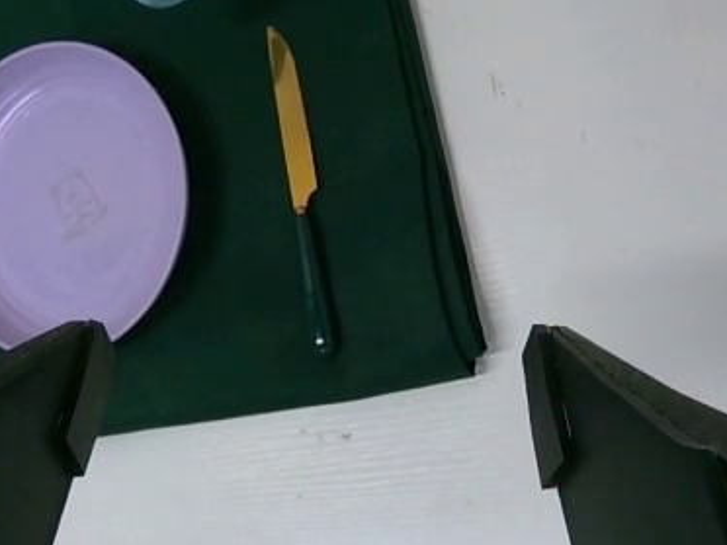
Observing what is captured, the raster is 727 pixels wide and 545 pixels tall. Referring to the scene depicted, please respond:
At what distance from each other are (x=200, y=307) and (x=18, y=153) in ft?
0.566

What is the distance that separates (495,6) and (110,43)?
244 mm

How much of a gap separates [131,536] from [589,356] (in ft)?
1.442

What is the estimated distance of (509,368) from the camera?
413 millimetres

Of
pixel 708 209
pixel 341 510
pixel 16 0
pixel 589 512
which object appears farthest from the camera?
pixel 16 0

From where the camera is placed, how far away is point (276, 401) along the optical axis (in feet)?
1.463

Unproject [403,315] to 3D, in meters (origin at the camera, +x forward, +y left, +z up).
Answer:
(0.419, -0.021, -0.023)

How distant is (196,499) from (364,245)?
0.193 m

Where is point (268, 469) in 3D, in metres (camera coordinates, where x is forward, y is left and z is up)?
(0.460, 0.057, -0.117)

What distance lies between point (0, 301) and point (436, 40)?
0.329 meters

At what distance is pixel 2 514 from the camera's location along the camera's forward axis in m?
0.110

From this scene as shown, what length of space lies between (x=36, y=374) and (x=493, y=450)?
0.329m

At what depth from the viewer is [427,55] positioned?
426mm

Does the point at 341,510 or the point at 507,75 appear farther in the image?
the point at 341,510

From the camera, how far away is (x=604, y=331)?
39.7 cm

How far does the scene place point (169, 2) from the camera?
40.5cm

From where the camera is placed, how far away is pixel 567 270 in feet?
1.321

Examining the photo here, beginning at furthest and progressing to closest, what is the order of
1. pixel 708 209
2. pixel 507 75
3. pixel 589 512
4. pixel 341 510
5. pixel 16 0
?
1. pixel 16 0
2. pixel 341 510
3. pixel 507 75
4. pixel 708 209
5. pixel 589 512

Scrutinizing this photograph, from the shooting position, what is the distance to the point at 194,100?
1.527 ft

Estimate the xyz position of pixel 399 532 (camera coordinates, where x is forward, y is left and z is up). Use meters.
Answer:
(0.434, -0.020, -0.145)

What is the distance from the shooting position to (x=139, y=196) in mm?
475

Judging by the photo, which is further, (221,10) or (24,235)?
(24,235)

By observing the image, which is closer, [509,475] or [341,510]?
[509,475]
